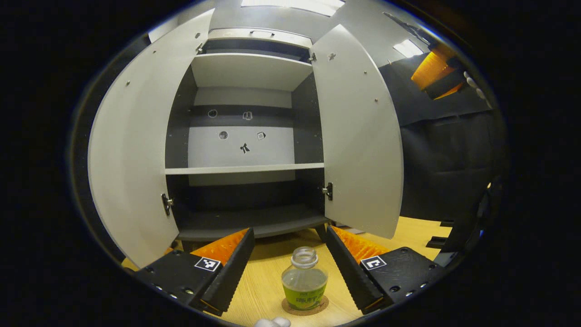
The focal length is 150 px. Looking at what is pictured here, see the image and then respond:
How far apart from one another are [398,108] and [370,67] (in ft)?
3.390

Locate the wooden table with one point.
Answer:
[254, 295]

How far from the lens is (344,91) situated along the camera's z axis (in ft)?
1.116

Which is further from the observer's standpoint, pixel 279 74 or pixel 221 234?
pixel 279 74

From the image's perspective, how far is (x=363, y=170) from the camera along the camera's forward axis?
0.317m

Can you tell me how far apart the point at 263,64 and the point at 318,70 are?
21.5 centimetres

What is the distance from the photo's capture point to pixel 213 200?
545mm

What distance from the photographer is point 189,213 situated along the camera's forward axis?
1.453 ft

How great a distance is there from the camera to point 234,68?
0.422 meters

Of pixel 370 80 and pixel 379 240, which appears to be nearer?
pixel 370 80

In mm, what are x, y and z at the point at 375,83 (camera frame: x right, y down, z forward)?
(185, -211, 240)

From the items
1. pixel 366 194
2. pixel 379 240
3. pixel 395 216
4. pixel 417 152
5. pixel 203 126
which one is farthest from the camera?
pixel 417 152

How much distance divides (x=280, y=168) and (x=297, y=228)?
21.9cm

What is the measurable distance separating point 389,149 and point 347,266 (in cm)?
25.8

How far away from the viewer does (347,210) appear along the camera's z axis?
1.201 feet

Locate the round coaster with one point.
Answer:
[323,304]

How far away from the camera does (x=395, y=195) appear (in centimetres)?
23.7

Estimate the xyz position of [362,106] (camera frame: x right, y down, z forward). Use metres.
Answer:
(0.165, -0.163, 0.294)

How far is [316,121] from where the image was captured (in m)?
0.504

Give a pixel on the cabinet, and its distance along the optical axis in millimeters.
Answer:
[247, 150], 626 millimeters
